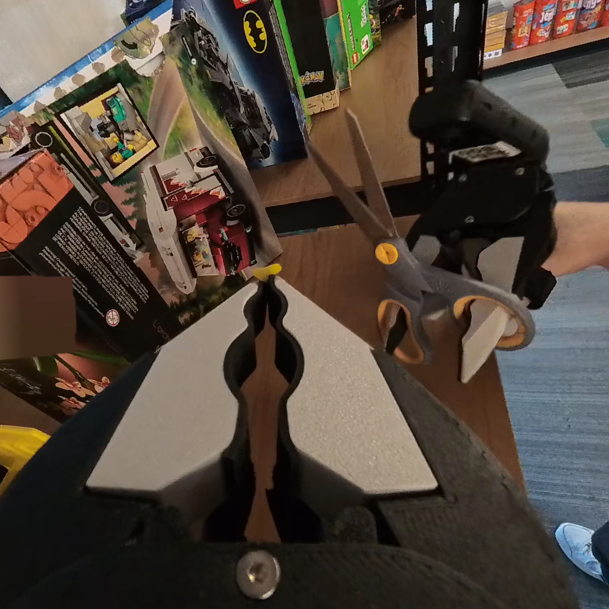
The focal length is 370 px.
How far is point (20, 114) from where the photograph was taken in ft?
0.861

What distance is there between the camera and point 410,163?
54.5 centimetres

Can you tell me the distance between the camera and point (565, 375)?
1482mm

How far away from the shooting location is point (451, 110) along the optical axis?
0.232 metres

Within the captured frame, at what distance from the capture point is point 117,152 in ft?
1.014

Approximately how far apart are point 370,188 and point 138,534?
22.7 centimetres

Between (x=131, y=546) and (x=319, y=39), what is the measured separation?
779mm

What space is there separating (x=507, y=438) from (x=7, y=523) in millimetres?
310

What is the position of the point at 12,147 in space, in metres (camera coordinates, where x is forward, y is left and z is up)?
(0.268, 0.226, 0.121)

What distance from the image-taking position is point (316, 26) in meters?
0.644

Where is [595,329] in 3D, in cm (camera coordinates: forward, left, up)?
(157.1, -112.4, -10.0)

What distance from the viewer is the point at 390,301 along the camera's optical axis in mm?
268

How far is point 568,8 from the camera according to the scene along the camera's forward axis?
2.904 metres

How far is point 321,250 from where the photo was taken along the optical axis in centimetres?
47.8

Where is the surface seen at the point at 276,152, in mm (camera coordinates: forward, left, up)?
(639, 52, 258)

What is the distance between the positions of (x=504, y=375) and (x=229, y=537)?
1511 mm
